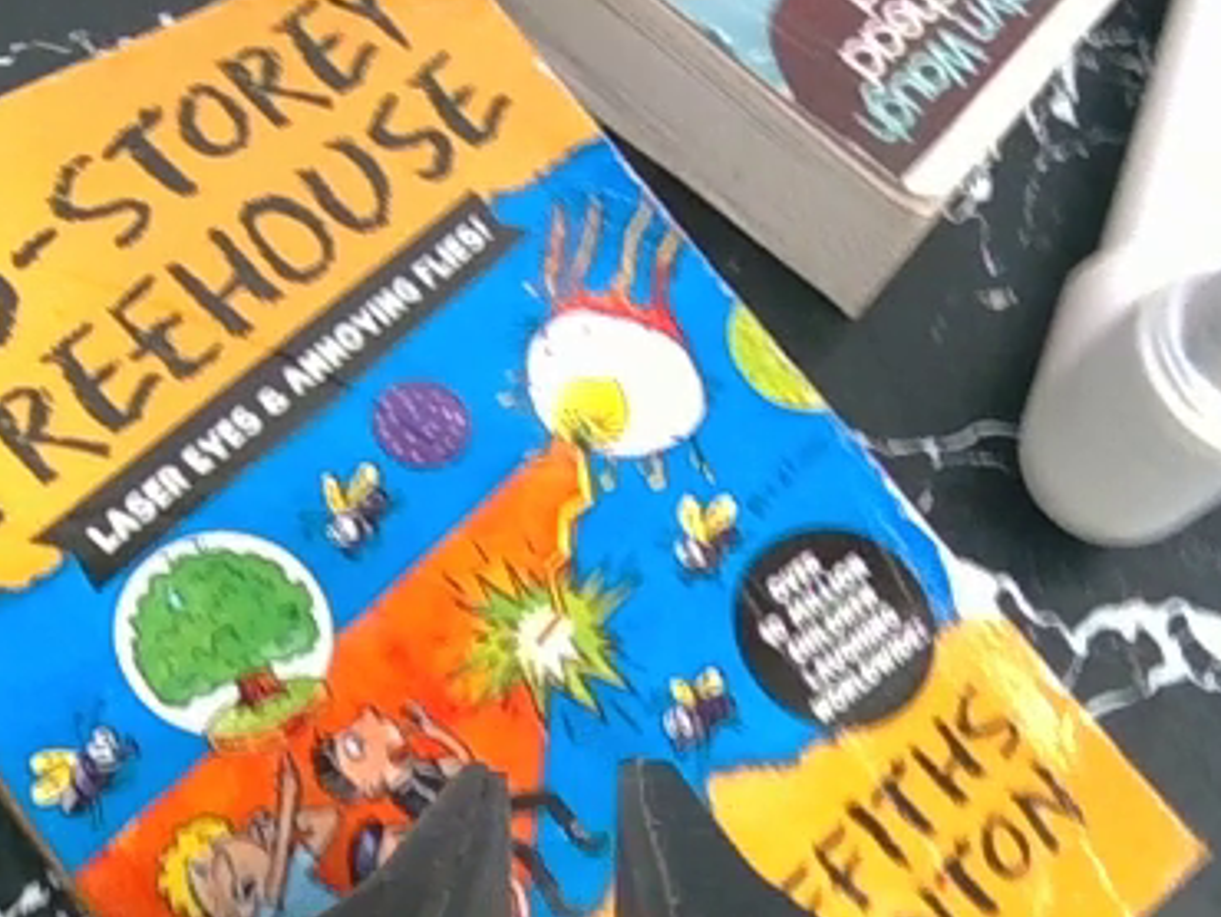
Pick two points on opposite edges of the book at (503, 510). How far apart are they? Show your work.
Actual size ≈ 13.0 cm
Edges: (64, 872), (747, 311)
Size in the image = √((747 - 64)² + (872 - 311)²) = 884 px
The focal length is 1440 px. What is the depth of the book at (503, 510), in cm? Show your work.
Depth = focal length · actual size / size in the image = 1440 · 13.0 / 884 = 21.2 cm
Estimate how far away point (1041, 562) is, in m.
0.256
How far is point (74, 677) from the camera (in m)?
0.184
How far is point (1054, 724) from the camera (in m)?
0.214
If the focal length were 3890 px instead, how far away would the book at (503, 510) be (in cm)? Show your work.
Depth = focal length · actual size / size in the image = 3890 · 13.0 / 884 = 57.2 cm
